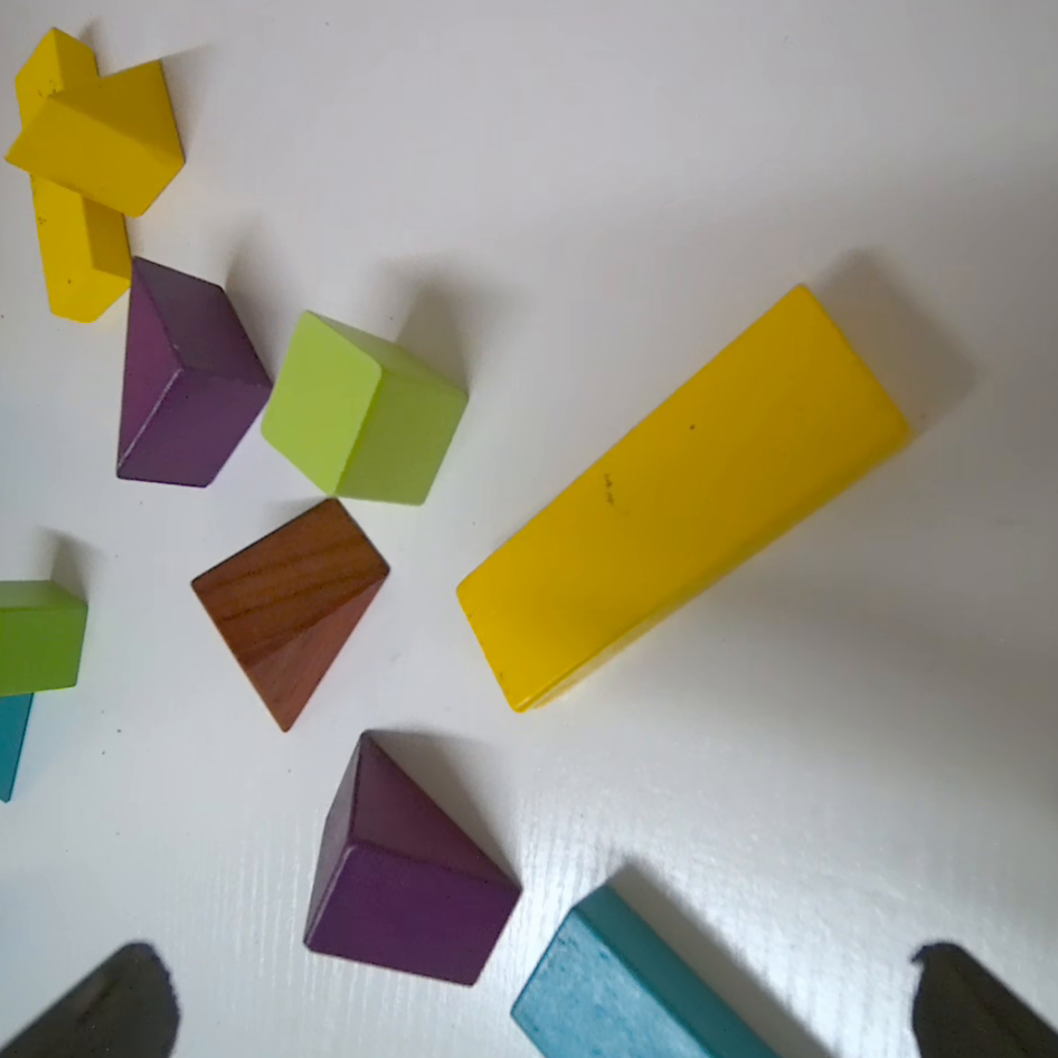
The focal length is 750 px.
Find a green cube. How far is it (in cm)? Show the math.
Location: (359, 413)
Endpoints: (275, 386), (444, 450)
Apparent size = sqrt((444 - 275)^2 + (450 - 386)^2) = 181 px
Real size: about 4.0 cm
Distance from the camera = focal length * real size / apparent size = 750 * 4.0 / 181 = 16.6 cm
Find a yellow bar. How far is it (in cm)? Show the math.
Location: (784, 417)
Endpoints: (479, 641), (859, 359)
Apparent size = sqrt((859 - 479)^2 + (641 - 359)^2) = 473 px
Real size: about 8.7 cm
Distance from the camera = focal length * real size / apparent size = 750 * 8.7 / 473 = 13.8 cm
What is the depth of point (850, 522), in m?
0.137
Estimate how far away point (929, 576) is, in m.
0.131
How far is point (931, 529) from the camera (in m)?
0.130
